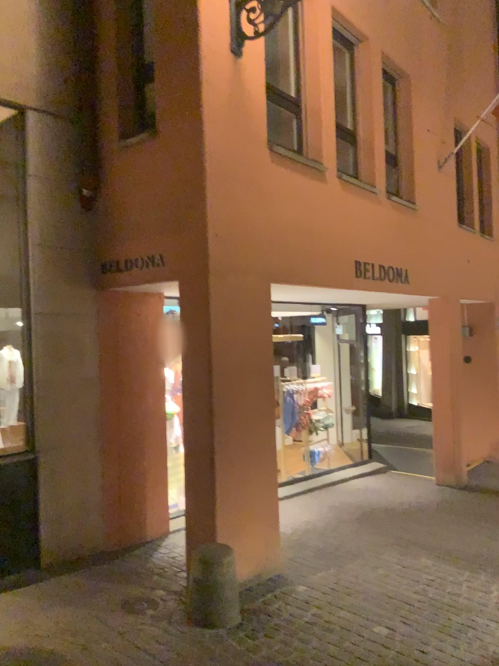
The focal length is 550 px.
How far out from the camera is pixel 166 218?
379 centimetres

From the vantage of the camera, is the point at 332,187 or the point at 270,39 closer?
the point at 270,39

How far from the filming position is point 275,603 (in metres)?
3.56

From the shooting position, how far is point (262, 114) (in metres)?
4.34

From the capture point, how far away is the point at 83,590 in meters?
3.62

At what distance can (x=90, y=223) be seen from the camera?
433 centimetres

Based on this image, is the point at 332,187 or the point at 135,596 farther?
the point at 332,187

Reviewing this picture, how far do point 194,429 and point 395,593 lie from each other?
69.8 inches

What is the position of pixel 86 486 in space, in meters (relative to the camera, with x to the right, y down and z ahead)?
(-1.28, 1.26, 4.36)

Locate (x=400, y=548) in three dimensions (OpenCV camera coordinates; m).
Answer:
(1.26, 1.85, 4.59)

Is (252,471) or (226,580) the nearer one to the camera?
(226,580)

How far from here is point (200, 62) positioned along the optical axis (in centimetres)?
378

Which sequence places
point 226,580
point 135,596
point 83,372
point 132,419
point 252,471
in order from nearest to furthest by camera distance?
point 226,580
point 135,596
point 252,471
point 83,372
point 132,419

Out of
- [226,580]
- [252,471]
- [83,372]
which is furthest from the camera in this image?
[83,372]

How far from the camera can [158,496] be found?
15.6 feet

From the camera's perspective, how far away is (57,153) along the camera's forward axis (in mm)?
4199

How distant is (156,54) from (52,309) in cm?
197

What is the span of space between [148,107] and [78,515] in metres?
3.16

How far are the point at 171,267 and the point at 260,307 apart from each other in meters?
0.80

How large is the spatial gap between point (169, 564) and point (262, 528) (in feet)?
2.42

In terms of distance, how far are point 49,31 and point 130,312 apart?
7.28 ft

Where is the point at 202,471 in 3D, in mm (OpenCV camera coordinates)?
(-304, 964, 3684)

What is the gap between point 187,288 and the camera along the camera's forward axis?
3.74 meters
